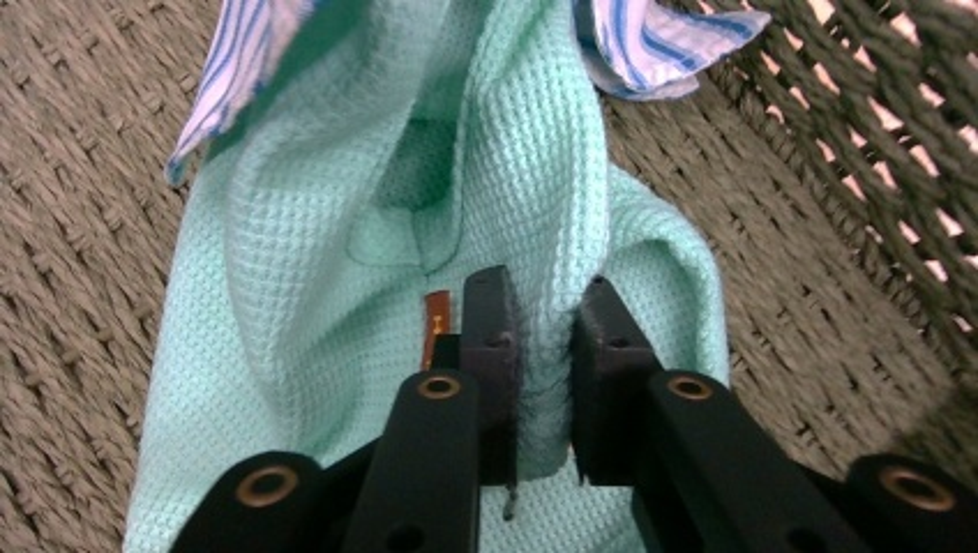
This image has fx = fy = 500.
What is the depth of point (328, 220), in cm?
10.7
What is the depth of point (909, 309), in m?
0.135
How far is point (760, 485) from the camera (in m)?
0.052
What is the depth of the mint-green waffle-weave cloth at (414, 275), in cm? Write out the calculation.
Physical size ≈ 12.4 cm
Edge pixels: (171, 274), (717, 277)
Size in pixels = √((717 - 171)² + (277 - 274)²) = 546 px
Distance from the camera = focal length × physical size / size in pixels = 500 × 12.4 / 546 = 11.4 cm
